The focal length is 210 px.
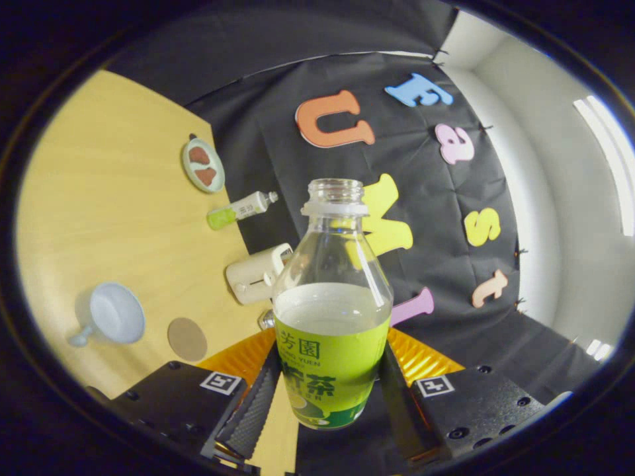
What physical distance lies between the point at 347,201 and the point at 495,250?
1.232 metres

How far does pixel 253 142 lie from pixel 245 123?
0.112 m

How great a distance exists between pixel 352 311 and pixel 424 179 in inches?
36.13

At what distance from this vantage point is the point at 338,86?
2.326 ft

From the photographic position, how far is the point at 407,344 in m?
0.100

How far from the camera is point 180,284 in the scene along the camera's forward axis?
0.388m

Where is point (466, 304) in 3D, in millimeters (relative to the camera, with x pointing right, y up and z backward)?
(793, -410, -883)

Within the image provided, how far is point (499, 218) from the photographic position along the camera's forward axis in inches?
33.01

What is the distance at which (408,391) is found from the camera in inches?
2.32

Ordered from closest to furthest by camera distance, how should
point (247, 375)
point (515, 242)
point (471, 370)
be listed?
point (471, 370) < point (247, 375) < point (515, 242)

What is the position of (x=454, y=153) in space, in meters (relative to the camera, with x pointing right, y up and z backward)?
(0.639, 0.475, -0.783)

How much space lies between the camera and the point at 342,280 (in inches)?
3.63

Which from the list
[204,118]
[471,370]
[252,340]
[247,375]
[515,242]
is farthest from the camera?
[515,242]

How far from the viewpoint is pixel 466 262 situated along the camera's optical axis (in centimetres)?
86.9

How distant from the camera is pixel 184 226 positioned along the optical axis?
0.476 m

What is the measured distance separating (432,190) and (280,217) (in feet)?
2.177

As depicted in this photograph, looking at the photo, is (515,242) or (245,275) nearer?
(245,275)

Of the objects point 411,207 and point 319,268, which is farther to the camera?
point 411,207

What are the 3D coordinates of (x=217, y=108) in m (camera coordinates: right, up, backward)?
(-0.460, 0.662, -0.691)

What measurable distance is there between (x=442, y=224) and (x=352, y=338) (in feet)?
3.105

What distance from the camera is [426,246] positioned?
859 mm

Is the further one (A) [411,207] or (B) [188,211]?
(A) [411,207]

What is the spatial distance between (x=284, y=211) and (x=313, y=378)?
0.750 metres
